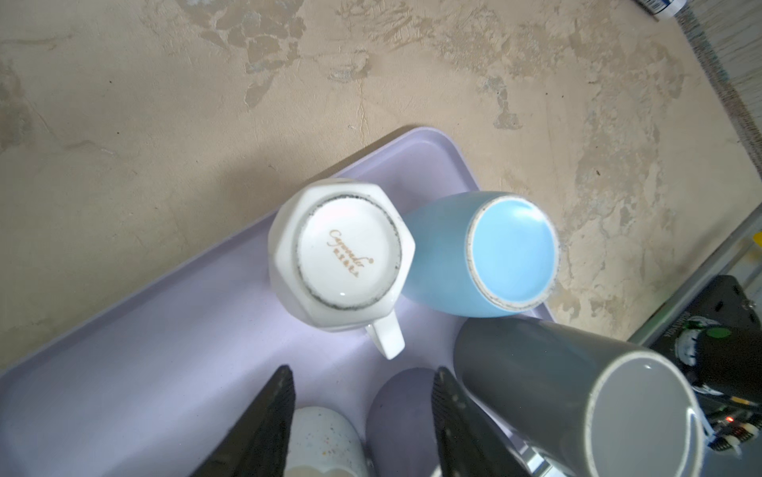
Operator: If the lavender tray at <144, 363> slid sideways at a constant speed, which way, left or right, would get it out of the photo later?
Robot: right
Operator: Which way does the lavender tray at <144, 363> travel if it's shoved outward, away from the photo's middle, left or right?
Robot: left
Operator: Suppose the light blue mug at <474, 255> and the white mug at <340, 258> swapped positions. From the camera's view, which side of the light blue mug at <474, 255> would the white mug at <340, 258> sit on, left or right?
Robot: right
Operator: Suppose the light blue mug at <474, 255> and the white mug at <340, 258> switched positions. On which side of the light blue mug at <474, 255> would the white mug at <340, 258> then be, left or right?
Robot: right
